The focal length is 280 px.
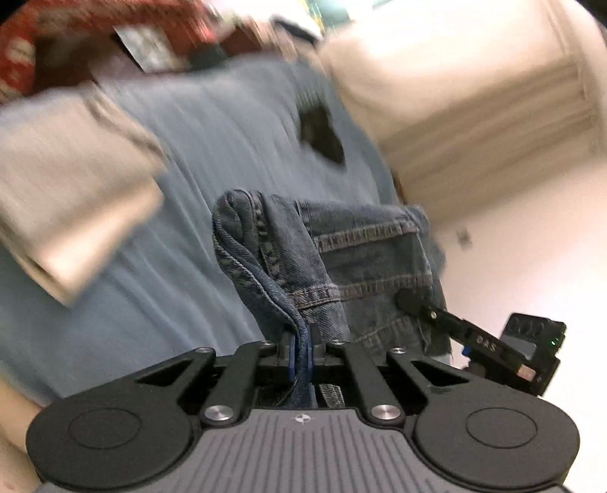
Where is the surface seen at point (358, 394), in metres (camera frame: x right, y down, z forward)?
(0.014, 0.035, 0.067)

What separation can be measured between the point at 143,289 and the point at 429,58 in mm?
2121

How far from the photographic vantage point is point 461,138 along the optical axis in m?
1.669

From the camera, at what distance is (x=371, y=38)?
147.5cm

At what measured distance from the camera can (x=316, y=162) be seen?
1.027 m

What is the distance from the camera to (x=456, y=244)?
1.882m

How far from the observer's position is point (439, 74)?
1.469 metres

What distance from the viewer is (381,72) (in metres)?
1.597

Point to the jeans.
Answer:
(341, 258)

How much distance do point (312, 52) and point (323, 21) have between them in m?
0.326

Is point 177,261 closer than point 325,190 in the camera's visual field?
Yes

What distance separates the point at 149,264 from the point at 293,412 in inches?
11.05

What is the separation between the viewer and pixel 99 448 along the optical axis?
0.037 meters

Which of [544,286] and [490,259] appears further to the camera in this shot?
[490,259]

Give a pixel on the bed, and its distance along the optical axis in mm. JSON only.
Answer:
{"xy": [212, 159], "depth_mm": 496}

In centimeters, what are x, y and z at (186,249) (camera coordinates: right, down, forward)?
(-16.0, -1.6, 35.2)

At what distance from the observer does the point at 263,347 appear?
97 mm

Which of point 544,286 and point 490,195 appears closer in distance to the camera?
point 544,286

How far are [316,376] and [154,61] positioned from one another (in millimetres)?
1968
